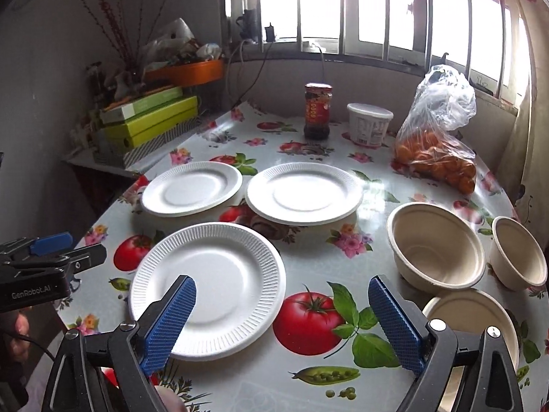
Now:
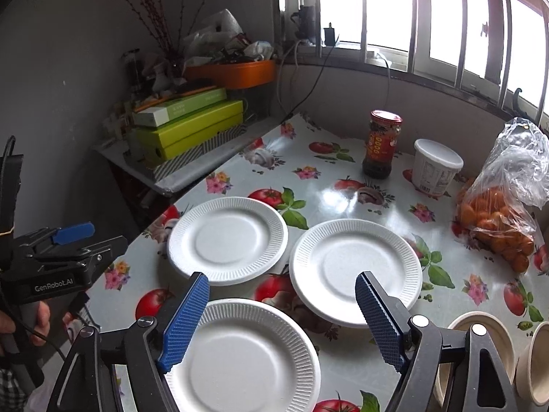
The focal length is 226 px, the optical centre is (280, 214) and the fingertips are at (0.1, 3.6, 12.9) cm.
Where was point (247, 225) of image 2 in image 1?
[207, 179]
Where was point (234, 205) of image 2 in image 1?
[195, 167]
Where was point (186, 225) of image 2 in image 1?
[155, 186]
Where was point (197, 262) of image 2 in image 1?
[167, 207]
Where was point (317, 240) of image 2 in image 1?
[268, 178]
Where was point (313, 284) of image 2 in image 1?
[268, 204]
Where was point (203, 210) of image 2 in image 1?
[170, 174]
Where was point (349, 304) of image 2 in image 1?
[302, 215]
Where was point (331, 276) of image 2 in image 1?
[283, 200]
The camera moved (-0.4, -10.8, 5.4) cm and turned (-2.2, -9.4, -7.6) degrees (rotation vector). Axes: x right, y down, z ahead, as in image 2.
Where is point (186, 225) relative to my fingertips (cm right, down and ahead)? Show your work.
Match in image 1: (155, 186)
Lens distortion: too large to triangulate
Depth by eye ≈ 33.4 cm
Right of the camera ≈ -14.8 cm
Down from the camera ≈ 1.8 cm
Offset = (right, down, depth) − fingertips = (-14.8, 1.8, 33.4) − (0.1, 3.6, 12.9) = (-14.9, -1.8, 20.5) cm
Between the fingers? no
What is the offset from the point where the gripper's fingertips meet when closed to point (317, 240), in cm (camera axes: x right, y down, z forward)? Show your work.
Match in image 1: (268, 178)
Lens distortion: small
With the camera's turn undone = (268, 178) rotated by (2.2, 9.4, 7.6) degrees = (311, 170)
Shift in y = 170 − 240 = -70 px
Pixels from centre = 170 − 214 = -44 px
Depth = (focal length × move down − pixels from centre × move ahead) / shift = (226 × (-10.8) − (-44) × 5.4) / (-70) = (-2440.8 − (-237.6)) / (-70) = -2203.2 / (-70) = 31.5 cm
Right of the camera ≈ 5.3 cm
Down from the camera ≈ 3.7 cm
Offset = (right, down, depth) − fingertips = (5.3, 3.7, 31.5) − (0.1, 3.6, 12.9) = (5.2, 0.1, 18.6) cm
Between the fingers? no
